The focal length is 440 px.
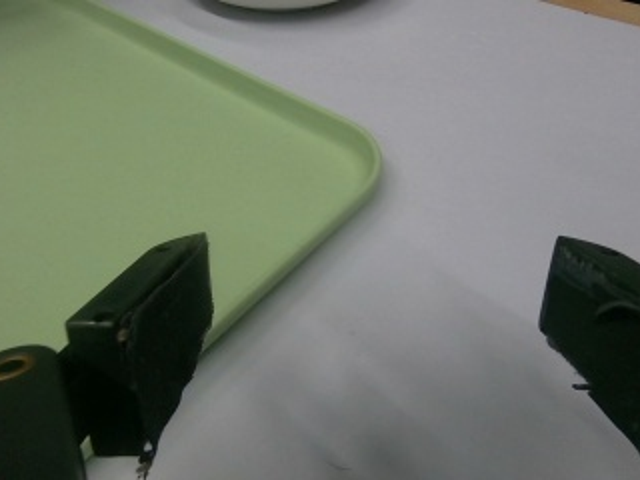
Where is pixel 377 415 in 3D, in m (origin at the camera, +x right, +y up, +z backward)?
(0.018, -0.055, -0.136)

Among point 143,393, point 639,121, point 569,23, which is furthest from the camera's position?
point 569,23

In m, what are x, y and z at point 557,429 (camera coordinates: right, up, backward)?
(0.073, -0.058, -0.131)

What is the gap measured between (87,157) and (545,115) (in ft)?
0.79

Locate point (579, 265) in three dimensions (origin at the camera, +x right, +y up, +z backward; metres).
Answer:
(0.048, -0.005, -0.078)

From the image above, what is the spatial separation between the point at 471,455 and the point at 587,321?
0.235ft

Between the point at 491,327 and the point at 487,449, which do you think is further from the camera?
the point at 491,327

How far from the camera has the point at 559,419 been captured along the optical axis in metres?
0.13

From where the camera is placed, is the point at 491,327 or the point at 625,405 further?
the point at 491,327

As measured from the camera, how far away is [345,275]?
0.560ft

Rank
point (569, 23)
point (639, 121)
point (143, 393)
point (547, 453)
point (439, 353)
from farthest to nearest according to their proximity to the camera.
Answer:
point (569, 23) > point (639, 121) > point (439, 353) > point (547, 453) > point (143, 393)

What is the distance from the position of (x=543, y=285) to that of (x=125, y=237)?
170 mm

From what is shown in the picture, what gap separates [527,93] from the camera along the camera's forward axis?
248 millimetres

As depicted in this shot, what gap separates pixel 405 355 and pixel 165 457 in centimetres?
8.2

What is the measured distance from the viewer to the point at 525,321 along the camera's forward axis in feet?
0.51

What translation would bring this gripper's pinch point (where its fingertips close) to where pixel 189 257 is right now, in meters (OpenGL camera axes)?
(-0.038, 0.003, 0.027)

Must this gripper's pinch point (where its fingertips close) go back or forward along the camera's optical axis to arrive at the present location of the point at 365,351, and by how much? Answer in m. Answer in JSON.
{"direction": "forward", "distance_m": 0.038}

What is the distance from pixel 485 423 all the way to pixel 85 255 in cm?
16.2

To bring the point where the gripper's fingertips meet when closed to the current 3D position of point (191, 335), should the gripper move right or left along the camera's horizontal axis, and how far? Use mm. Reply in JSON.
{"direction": "left", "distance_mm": 37}

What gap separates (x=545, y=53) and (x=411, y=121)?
0.12 m

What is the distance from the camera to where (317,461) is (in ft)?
0.42

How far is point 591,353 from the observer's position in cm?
7.6

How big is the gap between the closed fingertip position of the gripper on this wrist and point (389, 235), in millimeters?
73

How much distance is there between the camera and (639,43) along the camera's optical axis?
28.2 cm

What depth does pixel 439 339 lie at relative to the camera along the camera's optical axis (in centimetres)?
15.2

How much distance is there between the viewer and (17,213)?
19.5cm

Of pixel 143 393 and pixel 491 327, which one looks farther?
pixel 491 327
